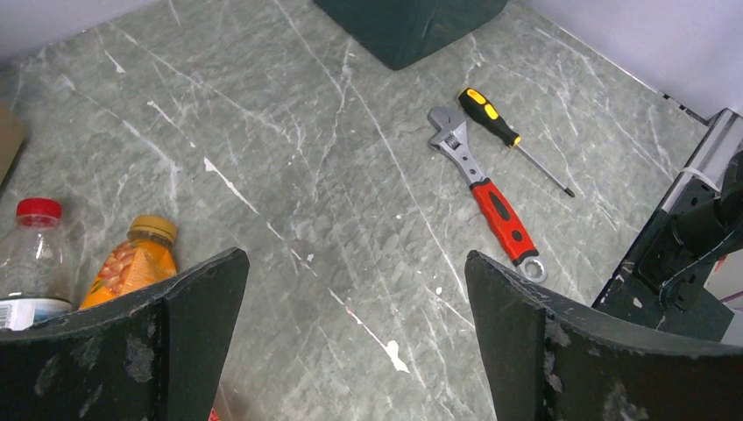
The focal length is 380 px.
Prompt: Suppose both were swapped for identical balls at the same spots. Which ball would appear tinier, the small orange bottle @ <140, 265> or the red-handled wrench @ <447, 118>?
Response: The red-handled wrench

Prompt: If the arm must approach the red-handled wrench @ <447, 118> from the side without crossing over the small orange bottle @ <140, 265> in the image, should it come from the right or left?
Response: Right

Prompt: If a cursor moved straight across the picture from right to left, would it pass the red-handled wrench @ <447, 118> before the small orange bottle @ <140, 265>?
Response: Yes

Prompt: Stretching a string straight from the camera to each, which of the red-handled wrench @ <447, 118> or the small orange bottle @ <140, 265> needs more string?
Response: The red-handled wrench

